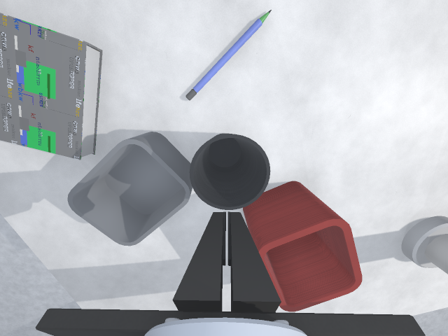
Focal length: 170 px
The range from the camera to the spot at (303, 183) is 9.6 inches.
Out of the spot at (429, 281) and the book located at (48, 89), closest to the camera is the book located at (48, 89).
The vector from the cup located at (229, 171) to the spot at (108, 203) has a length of 6.1 inches.
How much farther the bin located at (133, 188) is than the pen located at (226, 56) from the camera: 1.9 inches.
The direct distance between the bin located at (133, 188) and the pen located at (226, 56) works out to 7.8 inches.
